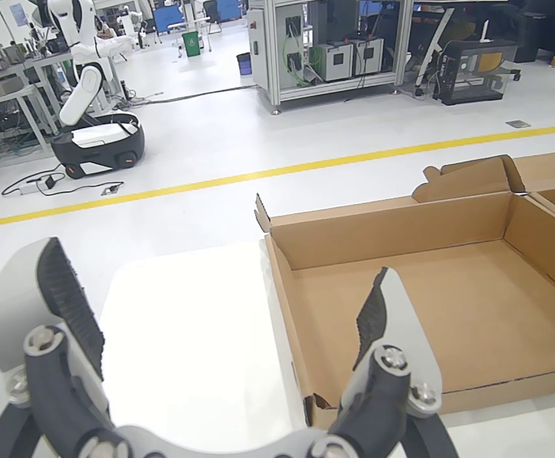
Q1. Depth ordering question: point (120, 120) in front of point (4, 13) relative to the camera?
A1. Yep

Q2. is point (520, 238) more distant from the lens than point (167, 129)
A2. Nope

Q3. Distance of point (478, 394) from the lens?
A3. 26 cm

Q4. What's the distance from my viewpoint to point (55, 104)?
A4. 289 cm

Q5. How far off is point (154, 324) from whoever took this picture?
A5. 36 cm

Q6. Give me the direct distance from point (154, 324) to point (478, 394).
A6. 33 cm

